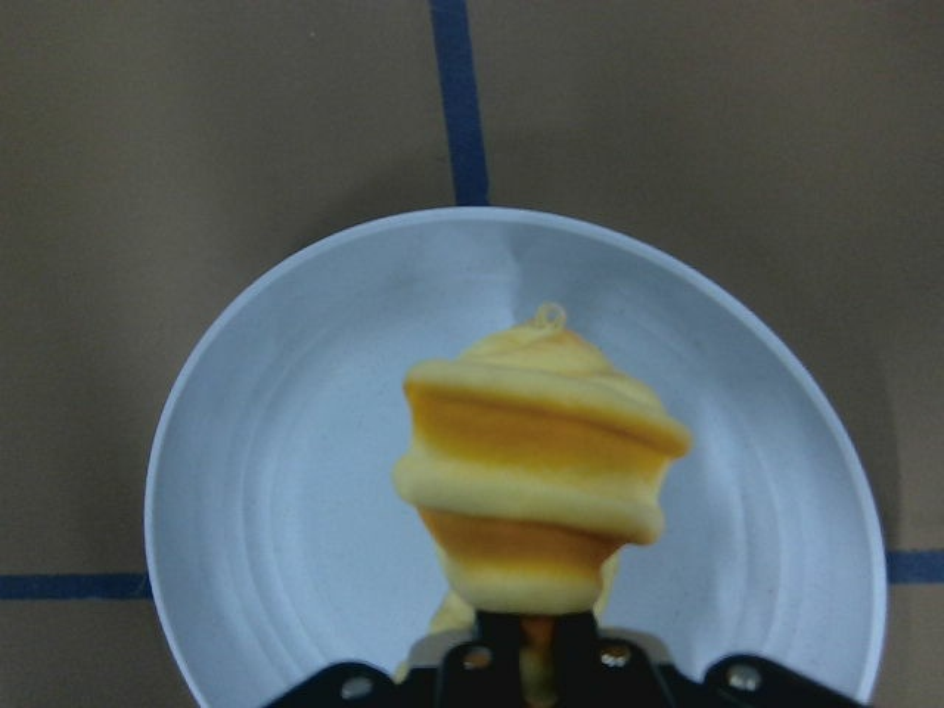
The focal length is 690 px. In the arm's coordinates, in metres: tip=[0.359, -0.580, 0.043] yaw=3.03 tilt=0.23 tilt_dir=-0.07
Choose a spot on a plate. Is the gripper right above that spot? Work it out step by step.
Plate: at (289, 561)
Spot straight below the gripper: (550, 526)
Error right in the image ≈ -0.084 m
Error up in the image ≈ -0.015 m
Image right, in the arm's axes = (cos(yaw), sin(yaw)) = (cos(3.03), sin(3.03)) = (-0.994, 0.111)
Image up, in the arm's axes = (-sin(yaw), cos(yaw)) = (-0.111, -0.994)
Move = error right * image right + error up * image up = -0.084 * (-0.994, 0.111) + (-0.015) * (-0.111, -0.994) = (0.085, 0.006) m
New position = tip + move = (0.359, -0.580) + (0.085, 0.006) = (0.444, -0.574) m
Length of the move = sqrt(0.085^2 + 0.006^2) = 0.085 m
Lined up (within 0.02 m)? 0.085 >= 0.02, so no
